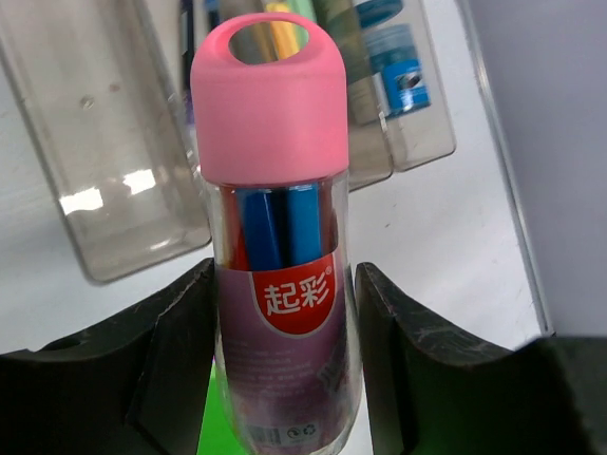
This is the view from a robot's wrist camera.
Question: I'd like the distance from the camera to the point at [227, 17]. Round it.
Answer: about 33 centimeters

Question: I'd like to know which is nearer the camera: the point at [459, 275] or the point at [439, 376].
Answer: the point at [439, 376]

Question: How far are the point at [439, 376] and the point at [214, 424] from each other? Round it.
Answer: about 31 centimeters

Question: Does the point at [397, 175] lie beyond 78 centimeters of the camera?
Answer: no

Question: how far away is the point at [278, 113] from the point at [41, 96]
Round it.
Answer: about 24 centimeters

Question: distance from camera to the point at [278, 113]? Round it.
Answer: about 10 centimeters

